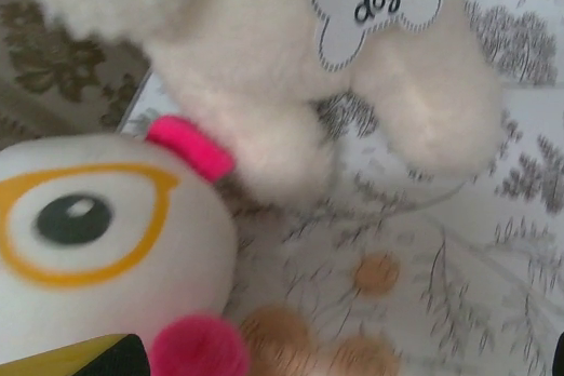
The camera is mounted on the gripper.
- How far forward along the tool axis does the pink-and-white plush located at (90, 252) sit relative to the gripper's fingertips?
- About 0.040 m
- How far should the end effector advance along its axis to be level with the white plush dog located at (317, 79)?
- About 0.090 m
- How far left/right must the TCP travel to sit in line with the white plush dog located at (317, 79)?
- Left: 0.011 m
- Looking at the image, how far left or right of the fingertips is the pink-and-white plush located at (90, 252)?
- Left: 0.080 m
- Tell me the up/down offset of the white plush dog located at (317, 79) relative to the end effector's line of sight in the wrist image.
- Up: 0.043 m
